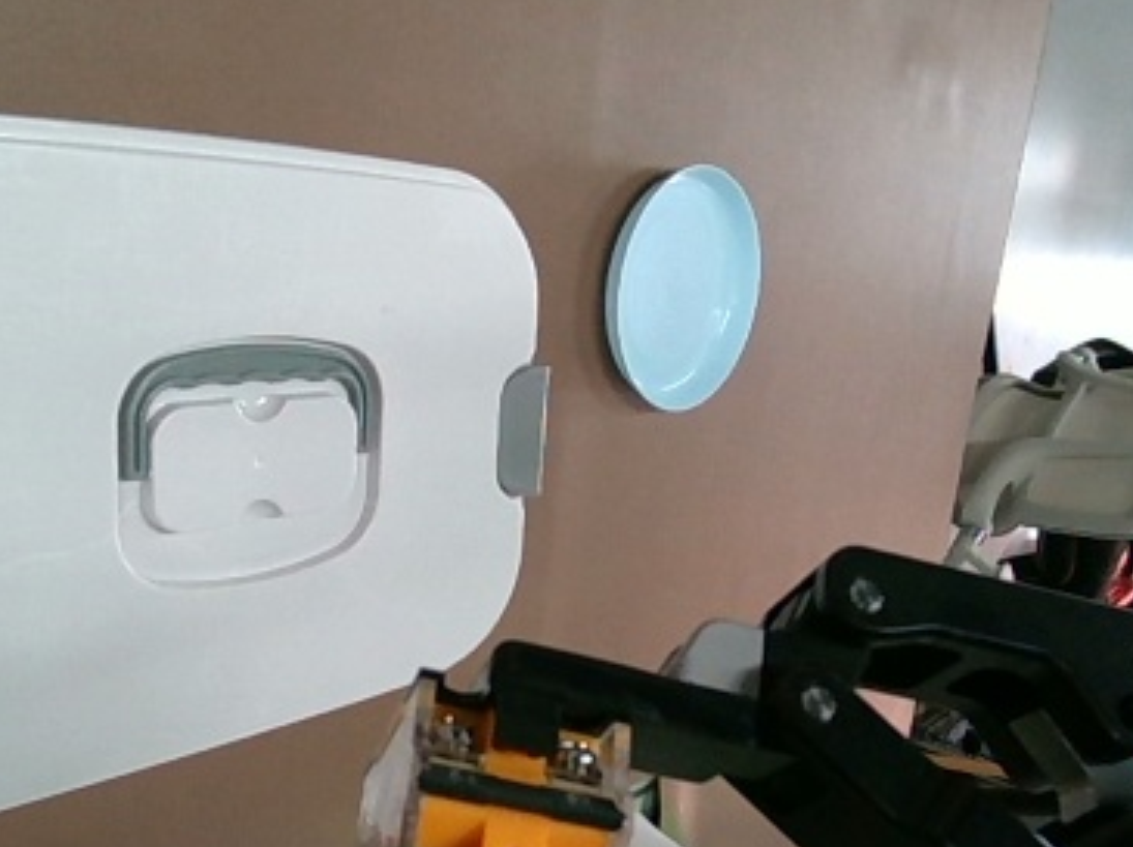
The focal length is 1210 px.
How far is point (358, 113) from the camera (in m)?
0.670
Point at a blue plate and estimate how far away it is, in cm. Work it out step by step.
Location: (684, 293)
Opposite edges: (682, 169), (682, 407)
Apparent size = 407 − 169 = 238 px
Physical size ≈ 18.4 cm
Depth = focal length × physical size / apparent size = 1210 × 18.4 / 238 = 93.5 cm
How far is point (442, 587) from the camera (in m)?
0.576
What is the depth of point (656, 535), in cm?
100.5
